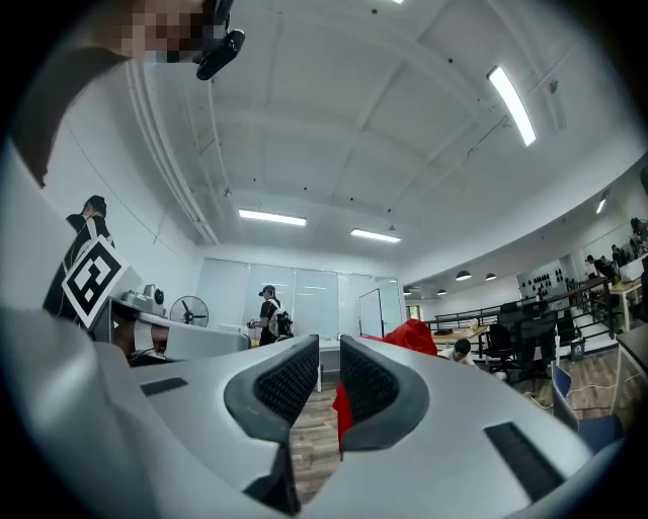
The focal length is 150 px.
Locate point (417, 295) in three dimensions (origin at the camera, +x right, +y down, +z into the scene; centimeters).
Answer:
(411.9, 162.7, 620.4)

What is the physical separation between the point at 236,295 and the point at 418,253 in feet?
16.089

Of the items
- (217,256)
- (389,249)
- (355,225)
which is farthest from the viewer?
(389,249)

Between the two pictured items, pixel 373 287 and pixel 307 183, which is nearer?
pixel 307 183

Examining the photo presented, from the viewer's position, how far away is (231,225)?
11.614 feet

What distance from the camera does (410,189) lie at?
2976mm

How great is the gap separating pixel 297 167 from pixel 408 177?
2.258 m

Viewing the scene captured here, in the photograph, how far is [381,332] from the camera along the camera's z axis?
96.56 inches

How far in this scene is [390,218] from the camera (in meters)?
3.793

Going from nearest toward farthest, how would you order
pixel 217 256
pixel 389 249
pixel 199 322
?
1. pixel 199 322
2. pixel 217 256
3. pixel 389 249

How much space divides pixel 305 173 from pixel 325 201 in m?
0.802

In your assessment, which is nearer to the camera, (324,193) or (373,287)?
(324,193)

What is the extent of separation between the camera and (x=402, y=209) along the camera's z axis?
3585mm

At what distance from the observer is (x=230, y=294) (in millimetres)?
3027

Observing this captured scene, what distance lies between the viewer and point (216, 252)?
126.76 inches

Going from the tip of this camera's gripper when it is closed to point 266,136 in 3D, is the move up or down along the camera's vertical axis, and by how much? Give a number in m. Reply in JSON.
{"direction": "up", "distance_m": 2.082}

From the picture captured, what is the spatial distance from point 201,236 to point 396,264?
5.656 meters

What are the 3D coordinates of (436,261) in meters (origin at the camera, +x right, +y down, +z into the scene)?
(2.855, 0.041, 3.446)

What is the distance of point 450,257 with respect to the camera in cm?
308.5

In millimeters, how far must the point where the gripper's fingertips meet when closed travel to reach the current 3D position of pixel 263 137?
3011

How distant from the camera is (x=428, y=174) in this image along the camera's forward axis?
2.561 metres

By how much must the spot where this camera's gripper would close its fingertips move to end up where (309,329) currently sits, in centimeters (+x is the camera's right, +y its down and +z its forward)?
(-38.2, 156.4, 320.0)

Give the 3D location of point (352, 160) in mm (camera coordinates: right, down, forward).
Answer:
(485, -1804, 2487)

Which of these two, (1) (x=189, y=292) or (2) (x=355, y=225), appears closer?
(1) (x=189, y=292)

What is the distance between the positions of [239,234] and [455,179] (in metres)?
5.228

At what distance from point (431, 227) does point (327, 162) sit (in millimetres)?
3256

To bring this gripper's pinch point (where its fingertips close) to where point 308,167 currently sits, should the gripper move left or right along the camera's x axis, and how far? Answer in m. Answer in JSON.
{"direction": "left", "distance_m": 0.335}
